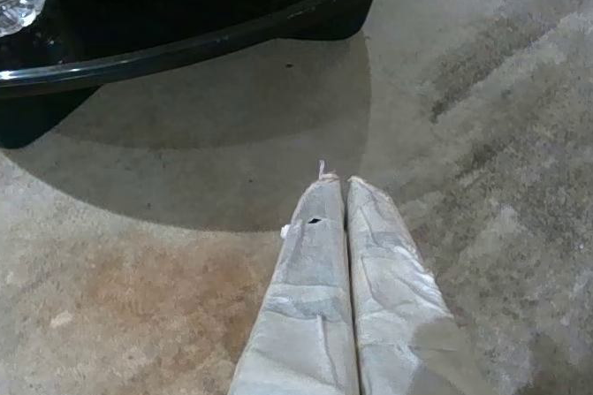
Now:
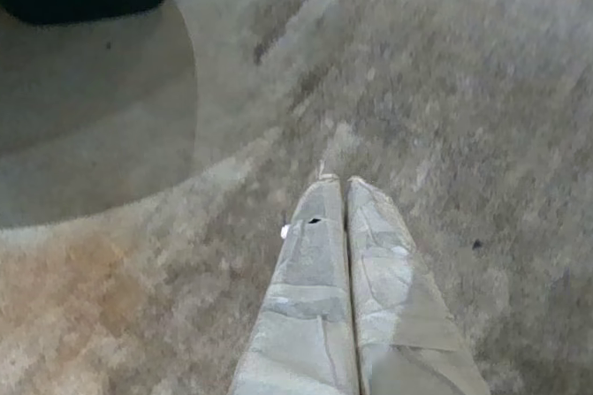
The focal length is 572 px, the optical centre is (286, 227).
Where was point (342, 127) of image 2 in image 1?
[506, 210]
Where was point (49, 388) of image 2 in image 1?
[158, 394]
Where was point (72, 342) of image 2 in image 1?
[191, 354]
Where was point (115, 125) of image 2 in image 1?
[279, 147]
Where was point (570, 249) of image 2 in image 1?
out of view
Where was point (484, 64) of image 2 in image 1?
out of view
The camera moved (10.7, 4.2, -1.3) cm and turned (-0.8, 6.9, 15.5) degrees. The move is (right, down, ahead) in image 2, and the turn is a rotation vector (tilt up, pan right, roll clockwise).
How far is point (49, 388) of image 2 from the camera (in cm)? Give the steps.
In image 1: (158, 394)
Lens distortion: small
Without the rotation = (158, 394) rotated by (0.8, -6.9, -15.5) degrees = (135, 429)
Disparity in x = 135 - 49 = 86 px
Pixels from centre = 135 - 286 = -151 px
Depth = (focal length * move right - pixels from centre * move ahead) / disparity = (572 * 10.7 - (-151) * (-1.3)) / 86 = (6120.4 - 196.3) / 86 = 5924.1 / 86 = 68.9 cm
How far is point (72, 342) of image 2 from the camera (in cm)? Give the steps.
In image 1: (191, 354)
Lens distortion: small
Without the rotation = (191, 354) rotated by (0.8, -6.9, -15.5) degrees = (157, 379)
Disparity in x = 157 - 72 = 85 px
Pixels from centre = 157 - 286 = -129 px
Depth = (focal length * move right - pixels from centre * move ahead) / disparity = (572 * 10.7 - (-129) * (-1.3)) / 85 = (6120.4 - 167.7) / 85 = 5952.7 / 85 = 70.0 cm
